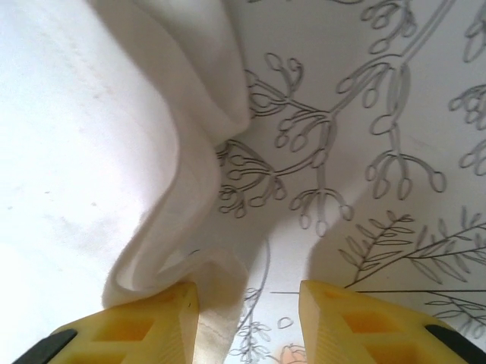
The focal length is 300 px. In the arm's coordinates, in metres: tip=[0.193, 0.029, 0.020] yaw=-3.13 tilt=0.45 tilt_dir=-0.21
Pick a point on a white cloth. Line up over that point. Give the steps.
White cloth: pixel (122, 92)
Going straight down, the gripper lands at: (263, 272)
Offset right in the image ~ -0.044 m
Offset up in the image ~ 0.061 m
Image right, in the arm's axes = (cos(yaw), sin(yaw)) = (cos(-3.13), sin(-3.13)) = (-1.000, -0.012)
Image up, in the arm's axes = (-sin(yaw), cos(yaw)) = (0.012, -1.000)
Move = offset right * image right + offset up * image up = -0.044 * (-1.000, -0.012) + 0.061 * (0.012, -1.000) = (0.045, -0.060) m
New position = tip + move = (0.193, 0.029) + (0.045, -0.060) = (0.238, -0.031) m
Length of the move = sqrt(0.045**2 + (-0.060)**2) = 0.075 m
Already lined up (within 0.02 m)? 0.075 >= 0.02, so no
